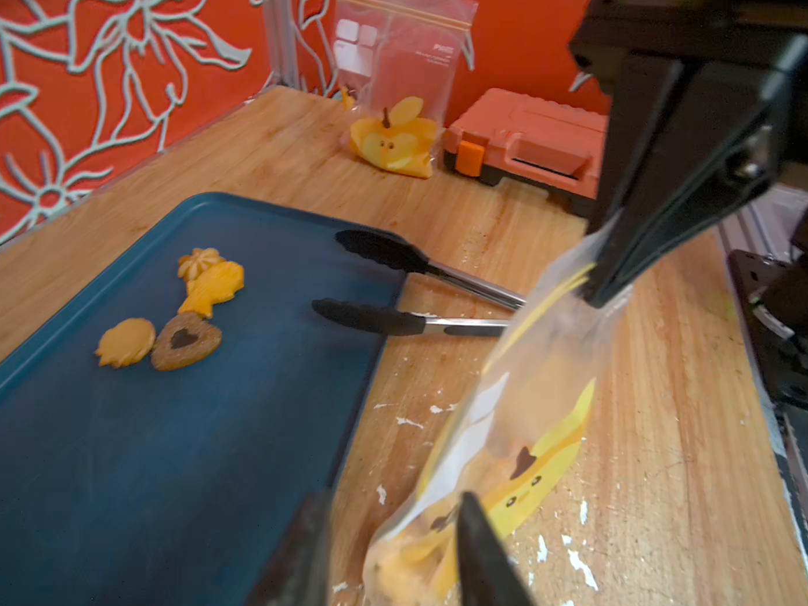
Q1. How far forward must the end effector still travel before its fingertips draw even with the dark blue tray located at (11, 466)? (in centimeters) Leave out the unit.
A1. 11.7

Q2. How much do the fingers need to go left or right to get in line with the dark blue tray located at (11, 466)? (in centimeters) Leave out the unit. Positive means right.
A2. -25.1

